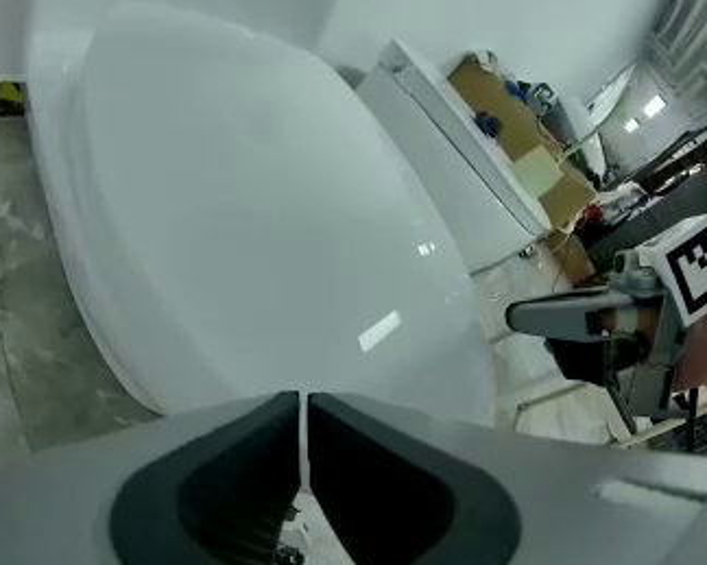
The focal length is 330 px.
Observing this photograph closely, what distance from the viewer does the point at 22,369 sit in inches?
13.28

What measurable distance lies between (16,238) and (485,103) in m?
1.652

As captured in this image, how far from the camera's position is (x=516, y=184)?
0.813m

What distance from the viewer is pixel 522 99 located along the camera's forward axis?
1.262 metres

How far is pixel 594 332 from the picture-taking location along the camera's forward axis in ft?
0.816

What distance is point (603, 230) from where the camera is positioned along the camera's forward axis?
347.7cm

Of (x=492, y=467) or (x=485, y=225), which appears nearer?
(x=492, y=467)

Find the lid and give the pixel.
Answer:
(243, 208)

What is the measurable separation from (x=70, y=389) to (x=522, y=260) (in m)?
2.643

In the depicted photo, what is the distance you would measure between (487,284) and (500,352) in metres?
0.452

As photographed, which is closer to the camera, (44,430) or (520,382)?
(44,430)

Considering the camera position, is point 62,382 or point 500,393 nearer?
point 62,382

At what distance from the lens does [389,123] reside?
0.865 meters

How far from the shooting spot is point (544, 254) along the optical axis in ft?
10.240

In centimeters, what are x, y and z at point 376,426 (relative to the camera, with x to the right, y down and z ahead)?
(0.7, 4.1, 9.1)

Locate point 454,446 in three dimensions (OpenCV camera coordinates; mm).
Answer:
(26, 41, 80)

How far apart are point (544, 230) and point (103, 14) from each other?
97.7 centimetres

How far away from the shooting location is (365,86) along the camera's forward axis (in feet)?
2.859
